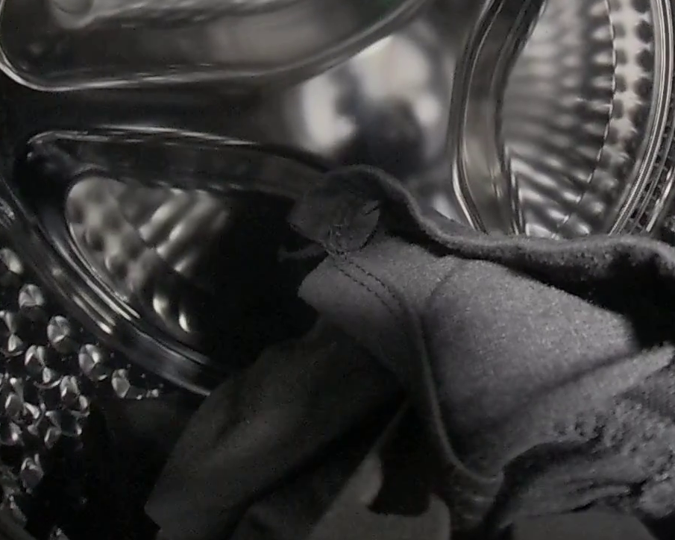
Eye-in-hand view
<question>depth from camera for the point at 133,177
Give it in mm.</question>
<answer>About 227 millimeters.</answer>
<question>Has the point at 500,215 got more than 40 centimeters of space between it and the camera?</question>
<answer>No.</answer>
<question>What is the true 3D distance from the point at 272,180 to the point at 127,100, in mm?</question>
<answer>About 94 millimeters.</answer>
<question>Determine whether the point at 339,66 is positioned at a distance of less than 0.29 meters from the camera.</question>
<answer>Yes.</answer>
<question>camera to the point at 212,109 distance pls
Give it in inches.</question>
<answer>About 7.7 inches.</answer>
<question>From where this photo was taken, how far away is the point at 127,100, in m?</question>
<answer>About 0.198 meters.</answer>
